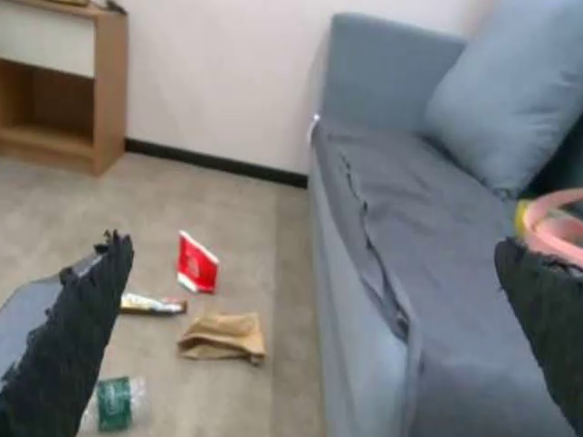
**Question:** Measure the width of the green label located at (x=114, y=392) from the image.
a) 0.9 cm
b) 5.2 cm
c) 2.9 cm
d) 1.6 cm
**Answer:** b)

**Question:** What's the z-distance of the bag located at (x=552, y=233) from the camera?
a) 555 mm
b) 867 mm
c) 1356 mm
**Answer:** b)

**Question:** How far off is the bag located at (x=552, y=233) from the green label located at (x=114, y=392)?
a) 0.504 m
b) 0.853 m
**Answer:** b)

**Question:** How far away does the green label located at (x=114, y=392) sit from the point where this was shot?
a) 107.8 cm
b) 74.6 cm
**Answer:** b)

